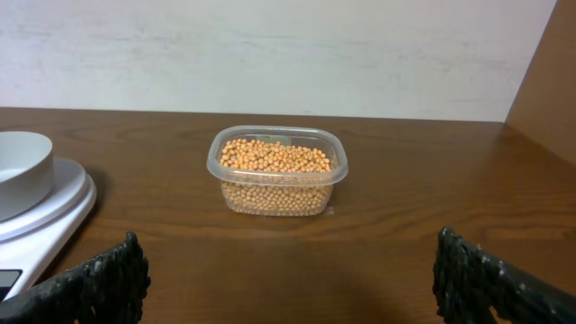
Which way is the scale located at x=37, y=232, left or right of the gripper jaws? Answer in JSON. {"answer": "left"}
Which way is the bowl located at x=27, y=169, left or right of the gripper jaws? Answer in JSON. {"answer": "left"}
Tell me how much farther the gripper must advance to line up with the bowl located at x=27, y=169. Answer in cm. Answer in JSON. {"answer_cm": 16.2}
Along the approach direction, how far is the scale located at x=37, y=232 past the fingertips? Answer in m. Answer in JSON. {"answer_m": 0.150}
